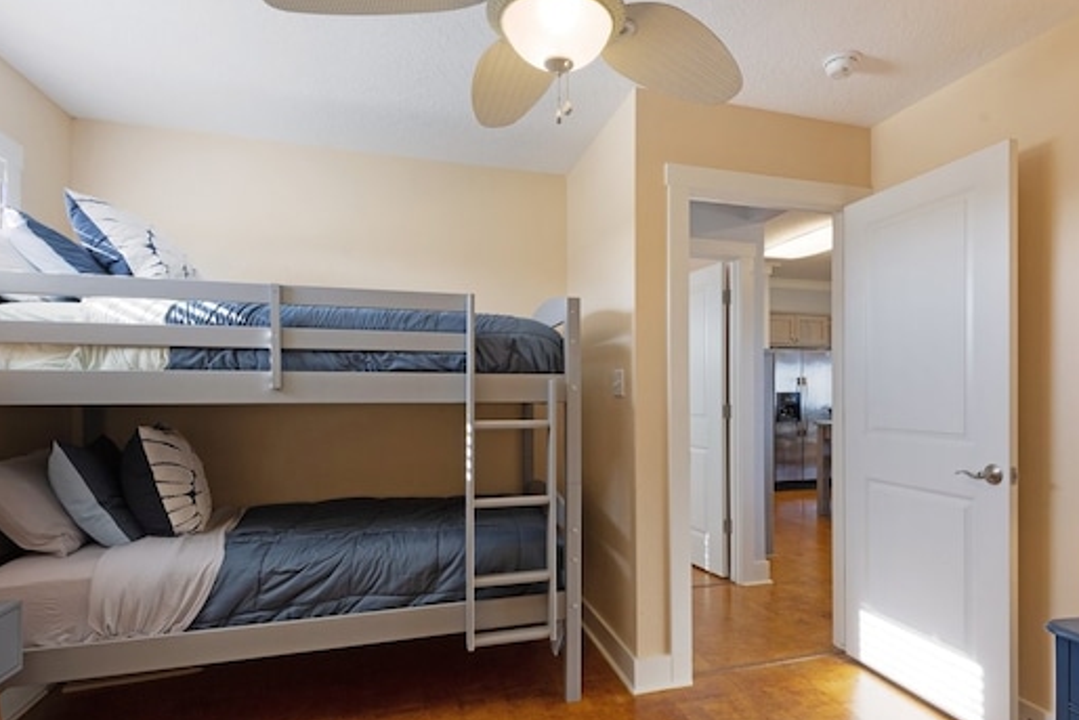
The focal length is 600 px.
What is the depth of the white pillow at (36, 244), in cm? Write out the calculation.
Edge pixels: (3, 208), (70, 275)
Actual span: about 32.5 cm
Apparent span = sqrt((70 - 3)^2 + (275 - 208)^2) = 95 px
Distance from the camera = focal length * actual span / apparent span = 600 * 32.5 / 95 = 205.3 cm
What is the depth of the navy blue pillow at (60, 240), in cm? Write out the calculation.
Edge pixels: (18, 210), (103, 274)
Actual span: about 37.5 cm
Apparent span = sqrt((103 - 18)^2 + (274 - 210)^2) = 106 px
Distance from the camera = focal length * actual span / apparent span = 600 * 37.5 / 106 = 212.3 cm
